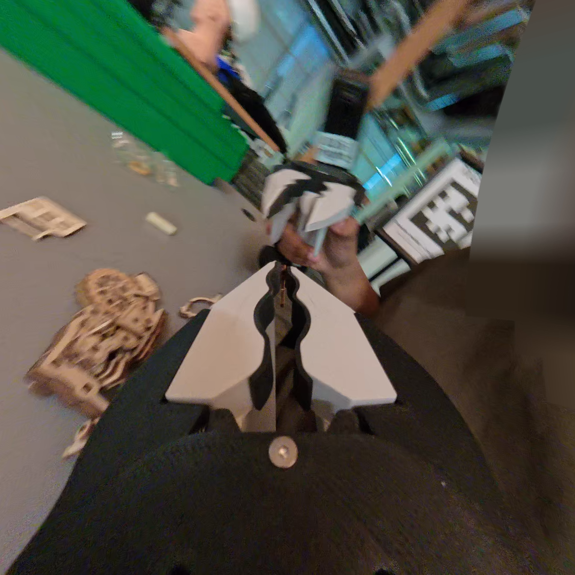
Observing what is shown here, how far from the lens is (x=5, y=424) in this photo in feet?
0.305

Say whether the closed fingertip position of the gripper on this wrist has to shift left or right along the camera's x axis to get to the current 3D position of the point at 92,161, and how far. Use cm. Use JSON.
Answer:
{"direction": "left", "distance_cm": 18.8}

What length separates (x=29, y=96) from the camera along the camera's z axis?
0.228 m

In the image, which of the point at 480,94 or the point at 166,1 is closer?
the point at 166,1

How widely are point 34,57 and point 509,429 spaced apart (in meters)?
0.538

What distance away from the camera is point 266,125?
4.645 ft

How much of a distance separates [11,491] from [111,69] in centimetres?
38.7

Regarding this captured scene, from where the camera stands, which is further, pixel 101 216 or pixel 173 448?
pixel 101 216

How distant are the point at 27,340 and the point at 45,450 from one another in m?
0.051

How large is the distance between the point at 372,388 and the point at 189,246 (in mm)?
244

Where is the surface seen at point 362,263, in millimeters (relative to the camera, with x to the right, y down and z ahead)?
(967, -303, 3110)

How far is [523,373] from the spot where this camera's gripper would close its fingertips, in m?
0.191

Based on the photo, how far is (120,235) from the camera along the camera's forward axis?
0.651 ft

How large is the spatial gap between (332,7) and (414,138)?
2548 mm

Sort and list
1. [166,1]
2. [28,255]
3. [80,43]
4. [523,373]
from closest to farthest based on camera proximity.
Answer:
[28,255] < [523,373] < [80,43] < [166,1]

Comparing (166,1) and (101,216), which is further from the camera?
(166,1)

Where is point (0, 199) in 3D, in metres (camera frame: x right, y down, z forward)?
(-0.175, -0.054, 0.147)

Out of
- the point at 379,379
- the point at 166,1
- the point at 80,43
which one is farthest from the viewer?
the point at 166,1

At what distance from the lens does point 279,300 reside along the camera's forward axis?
35.9 cm

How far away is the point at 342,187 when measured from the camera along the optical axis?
218mm

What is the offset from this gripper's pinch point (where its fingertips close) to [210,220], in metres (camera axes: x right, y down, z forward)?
(-0.107, -0.080, 0.186)

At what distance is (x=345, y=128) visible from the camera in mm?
245

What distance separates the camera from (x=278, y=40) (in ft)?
15.739

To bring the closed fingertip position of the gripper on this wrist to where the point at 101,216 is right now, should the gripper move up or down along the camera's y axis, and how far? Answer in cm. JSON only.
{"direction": "up", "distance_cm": 4.4}

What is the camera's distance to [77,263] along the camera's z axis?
0.512ft

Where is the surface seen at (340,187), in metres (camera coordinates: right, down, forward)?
(0.048, -0.089, 0.216)

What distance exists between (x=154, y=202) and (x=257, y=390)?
26.7cm
